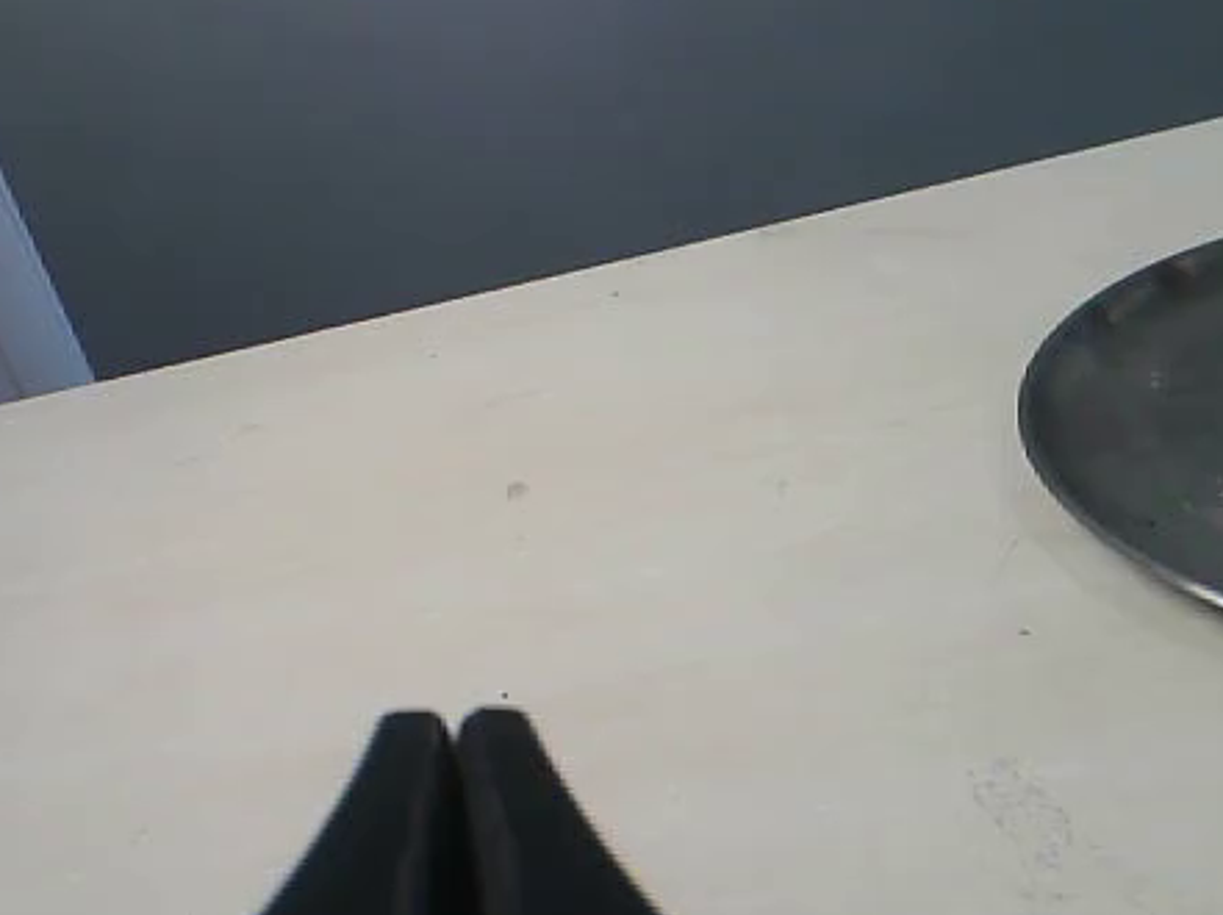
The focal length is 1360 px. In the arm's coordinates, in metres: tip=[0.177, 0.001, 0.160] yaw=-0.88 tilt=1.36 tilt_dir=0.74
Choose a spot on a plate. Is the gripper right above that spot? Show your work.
Plate: pixel (1191, 442)
Spot straight below the gripper: below the picture
Error right in the picture ≈ 0.205 m
Error up in the picture ≈ 0.295 m
Picture right, in the arm's axes = (cos(yaw), sin(yaw)) = (cos(-0.88), sin(-0.88)) = (0.637, -0.771)
Picture up, in the arm's axes = (-sin(yaw), cos(yaw)) = (0.771, 0.637)
Move = error right × picture right + error up × picture up = 0.205 × (0.637, -0.771) + 0.295 × (0.771, 0.637) = (0.358, 0.030) m
Target = tip + move = (0.177, 0.001) + (0.358, 0.030) = (0.535, 0.031) m
Length of the move = √(0.358² + 0.030²) = 0.359 m
Lined up (within 0.02 m)? 0.359 ≥ 0.02, so no
